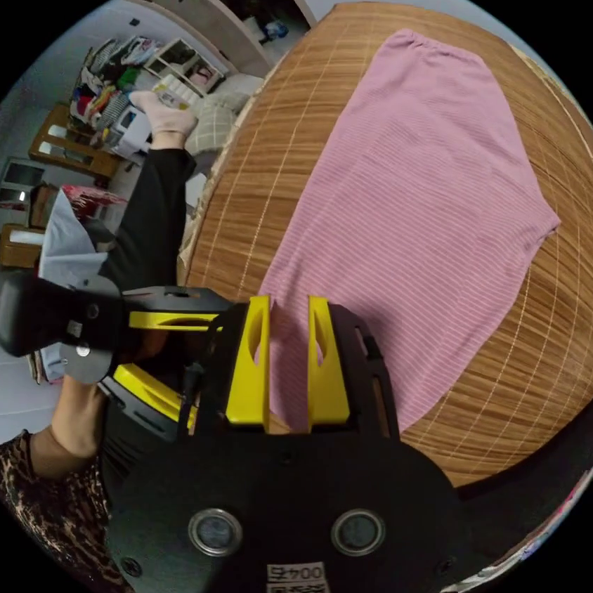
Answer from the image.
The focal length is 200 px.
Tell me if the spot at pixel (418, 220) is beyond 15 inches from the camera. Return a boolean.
False
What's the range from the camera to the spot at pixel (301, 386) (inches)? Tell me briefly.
About 8.4 inches.
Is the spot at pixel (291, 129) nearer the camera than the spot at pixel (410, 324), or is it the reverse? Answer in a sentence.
The spot at pixel (410, 324) is closer to the camera.
